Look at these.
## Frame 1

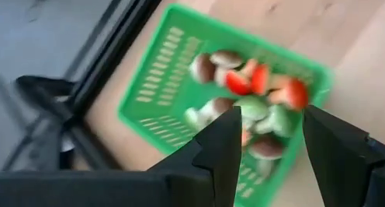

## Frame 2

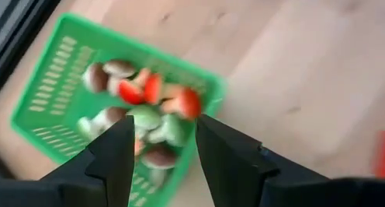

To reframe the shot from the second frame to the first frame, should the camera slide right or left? left
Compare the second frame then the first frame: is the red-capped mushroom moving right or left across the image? right
